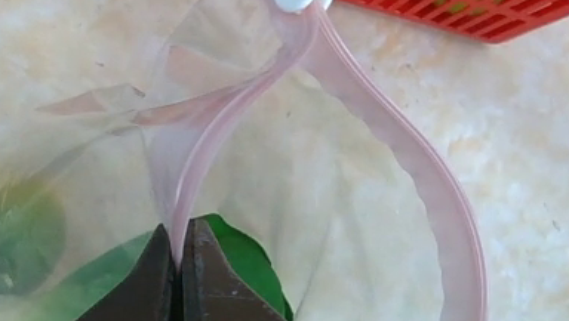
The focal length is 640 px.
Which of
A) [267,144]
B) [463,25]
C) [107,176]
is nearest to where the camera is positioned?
[107,176]

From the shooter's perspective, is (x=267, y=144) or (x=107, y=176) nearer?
(x=107, y=176)

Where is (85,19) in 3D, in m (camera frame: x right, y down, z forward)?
(-0.144, -0.102, 0.445)

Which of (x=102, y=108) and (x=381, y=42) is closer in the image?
(x=102, y=108)

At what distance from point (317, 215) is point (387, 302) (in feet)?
0.250

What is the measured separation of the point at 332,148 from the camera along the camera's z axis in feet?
1.583

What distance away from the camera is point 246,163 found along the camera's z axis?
459 millimetres

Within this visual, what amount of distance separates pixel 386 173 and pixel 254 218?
0.353 feet

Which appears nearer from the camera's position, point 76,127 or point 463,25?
point 76,127

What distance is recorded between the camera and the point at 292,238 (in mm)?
460

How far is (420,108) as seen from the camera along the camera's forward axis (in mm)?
512

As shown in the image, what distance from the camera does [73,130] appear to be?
0.424 meters

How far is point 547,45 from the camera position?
0.562 metres

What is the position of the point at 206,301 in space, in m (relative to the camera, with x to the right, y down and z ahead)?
(-0.012, 0.021, 0.097)

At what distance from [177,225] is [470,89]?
1.417 feet

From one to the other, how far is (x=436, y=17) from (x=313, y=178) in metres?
0.153

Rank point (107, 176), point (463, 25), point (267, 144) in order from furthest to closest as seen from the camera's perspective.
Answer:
point (463, 25) → point (267, 144) → point (107, 176)

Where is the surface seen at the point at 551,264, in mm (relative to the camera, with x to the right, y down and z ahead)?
(197, 78, 516)

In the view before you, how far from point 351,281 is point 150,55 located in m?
0.215

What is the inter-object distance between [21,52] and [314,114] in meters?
0.216

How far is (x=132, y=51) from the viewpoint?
1.481 feet

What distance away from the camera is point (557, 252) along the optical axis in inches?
20.47

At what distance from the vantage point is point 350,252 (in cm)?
47.1
